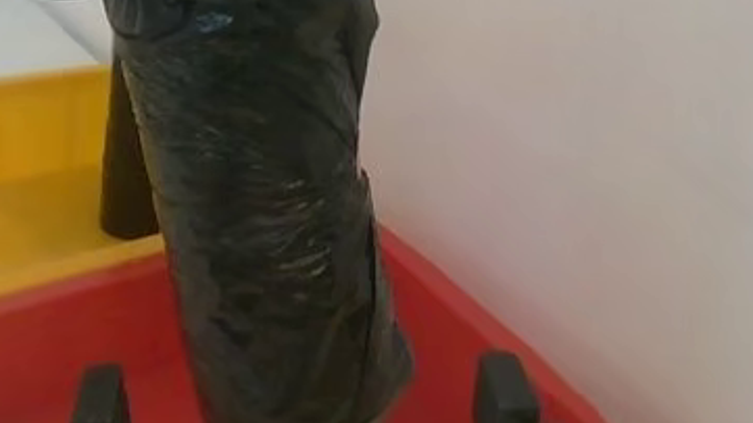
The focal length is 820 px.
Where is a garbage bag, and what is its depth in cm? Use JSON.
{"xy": [245, 90], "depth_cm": 14.0}
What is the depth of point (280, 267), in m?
0.16
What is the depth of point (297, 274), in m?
0.16
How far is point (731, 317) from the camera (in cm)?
31.8
